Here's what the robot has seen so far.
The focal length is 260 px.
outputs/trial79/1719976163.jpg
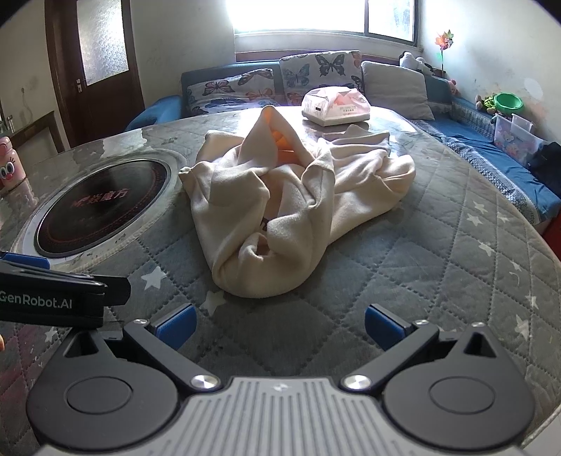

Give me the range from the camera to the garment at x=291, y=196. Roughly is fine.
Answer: 21 cm
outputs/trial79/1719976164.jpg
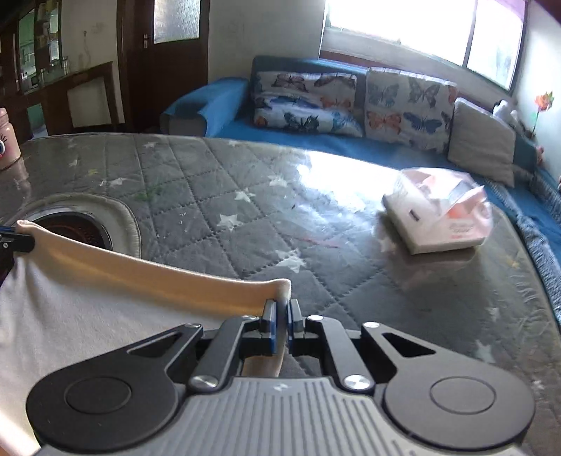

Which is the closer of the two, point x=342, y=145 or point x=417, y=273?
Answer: point x=417, y=273
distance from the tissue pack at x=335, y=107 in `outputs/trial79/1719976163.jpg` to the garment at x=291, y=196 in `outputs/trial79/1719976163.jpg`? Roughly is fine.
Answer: 33 cm
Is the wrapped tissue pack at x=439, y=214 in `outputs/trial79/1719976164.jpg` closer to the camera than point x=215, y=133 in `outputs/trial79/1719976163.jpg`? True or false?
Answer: true
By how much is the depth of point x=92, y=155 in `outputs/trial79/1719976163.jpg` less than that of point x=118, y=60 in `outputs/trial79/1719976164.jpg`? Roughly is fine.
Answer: 104 cm
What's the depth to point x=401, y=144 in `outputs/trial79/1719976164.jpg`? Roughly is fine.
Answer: 139 cm
